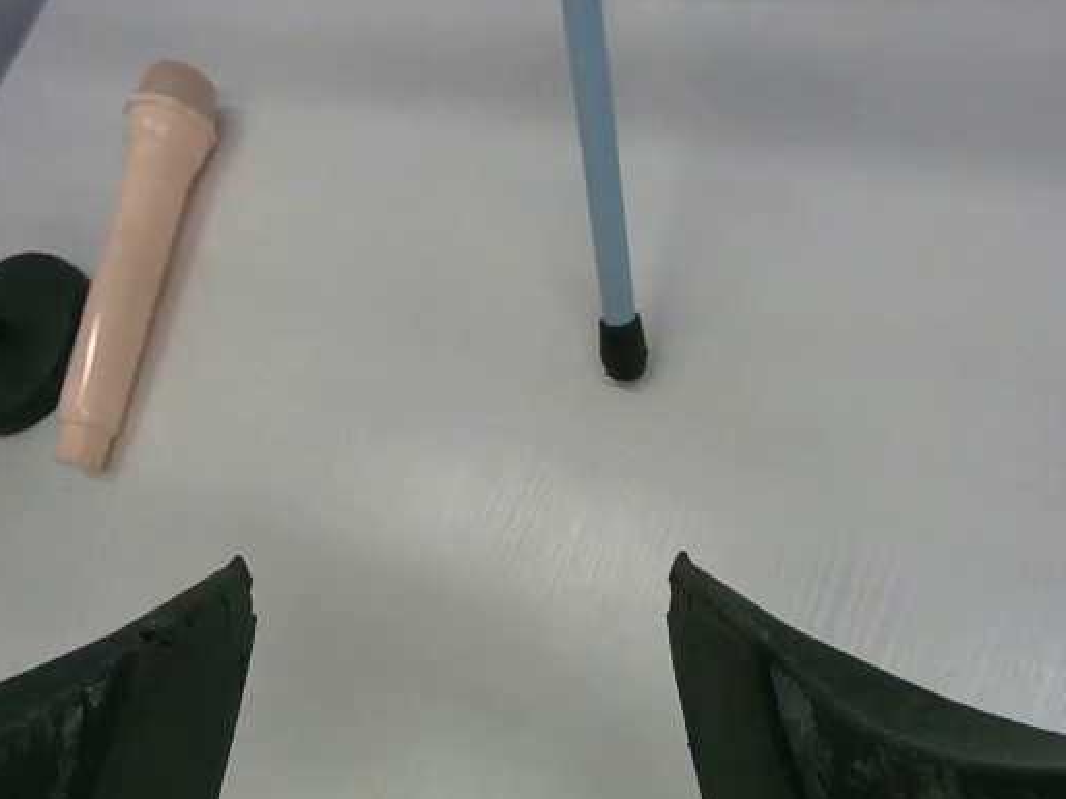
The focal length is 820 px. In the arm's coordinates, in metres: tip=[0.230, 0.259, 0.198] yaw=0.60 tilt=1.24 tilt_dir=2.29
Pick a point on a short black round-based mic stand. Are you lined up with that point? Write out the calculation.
Short black round-based mic stand: at (5, 344)
Spot straight below the gripper: (642, 684)
Offset right in the picture ≈ -0.349 m
Offset up in the picture ≈ 0.205 m
Picture right, in the arm's axes = (cos(yaw), sin(yaw)) = (cos(0.60), sin(0.60)) = (0.825, 0.565)
Picture up, in the arm's axes = (-sin(yaw), cos(yaw)) = (-0.565, 0.825)
Move = offset right × picture right + offset up × picture up = -0.349 × (0.825, 0.565) + 0.205 × (-0.565, 0.825) = (-0.404, -0.028) m
New position = tip + move = (0.230, 0.259) + (-0.404, -0.028) = (-0.174, 0.231) m
Length of the move = √((-0.404)² + (-0.028)²) = 0.405 m
Lined up (within 0.02 m)? 0.405 ≥ 0.02, so no
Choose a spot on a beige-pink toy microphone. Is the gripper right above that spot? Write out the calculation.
Beige-pink toy microphone: at (170, 110)
Spot straight below the gripper: (642, 684)
Offset right in the picture ≈ -0.224 m
Offset up in the picture ≈ 0.310 m
Picture right, in the arm's axes = (cos(yaw), sin(yaw)) = (cos(0.60), sin(0.60)) = (0.825, 0.565)
Picture up, in the arm's axes = (-sin(yaw), cos(yaw)) = (-0.565, 0.825)
Move = offset right × picture right + offset up × picture up = -0.224 × (0.825, 0.565) + 0.310 × (-0.565, 0.825) = (-0.360, 0.129) m
New position = tip + move = (0.230, 0.259) + (-0.360, 0.129) = (-0.130, 0.388) m
Length of the move = √((-0.360)² + 0.129²) = 0.382 m
Lined up (within 0.02 m)? 0.382 ≥ 0.02, so no
